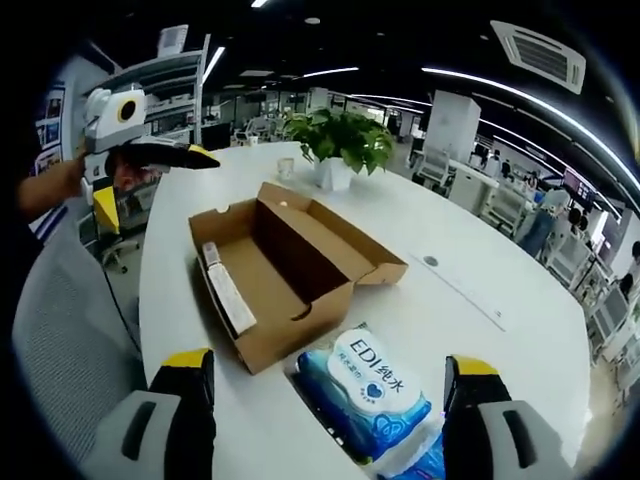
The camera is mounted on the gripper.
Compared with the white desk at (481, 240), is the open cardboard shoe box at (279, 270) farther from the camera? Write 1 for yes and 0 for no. 0
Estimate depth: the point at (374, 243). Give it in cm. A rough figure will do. Approximately 41 centimeters
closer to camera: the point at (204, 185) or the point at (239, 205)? The point at (239, 205)
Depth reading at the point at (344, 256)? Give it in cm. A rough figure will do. Approximately 41 centimeters
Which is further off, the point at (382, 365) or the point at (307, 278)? The point at (307, 278)
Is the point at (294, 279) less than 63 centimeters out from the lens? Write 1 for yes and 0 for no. 1
